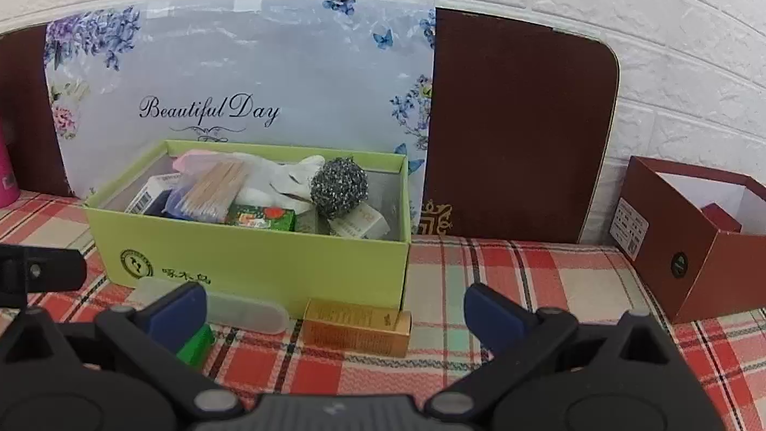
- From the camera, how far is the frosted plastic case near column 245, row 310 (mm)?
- 308 mm
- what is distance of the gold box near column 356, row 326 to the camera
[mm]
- 284 mm
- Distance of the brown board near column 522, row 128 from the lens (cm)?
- 38.7 cm
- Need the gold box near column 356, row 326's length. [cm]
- 8.1 cm
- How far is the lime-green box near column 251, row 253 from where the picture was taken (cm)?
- 29.6 cm
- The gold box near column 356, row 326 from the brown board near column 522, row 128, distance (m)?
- 0.264 m
